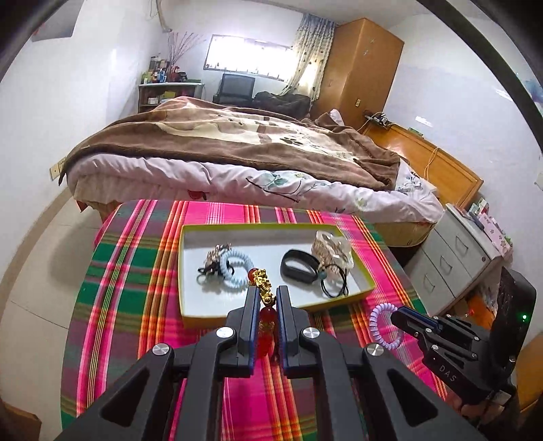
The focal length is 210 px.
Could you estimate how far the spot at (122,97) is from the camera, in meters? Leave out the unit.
1.328
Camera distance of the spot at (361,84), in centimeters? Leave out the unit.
161.4
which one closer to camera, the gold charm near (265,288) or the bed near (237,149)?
gold charm
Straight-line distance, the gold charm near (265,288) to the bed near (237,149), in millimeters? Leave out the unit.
792
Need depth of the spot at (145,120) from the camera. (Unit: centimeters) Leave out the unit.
76.0
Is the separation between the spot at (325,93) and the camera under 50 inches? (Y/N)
N
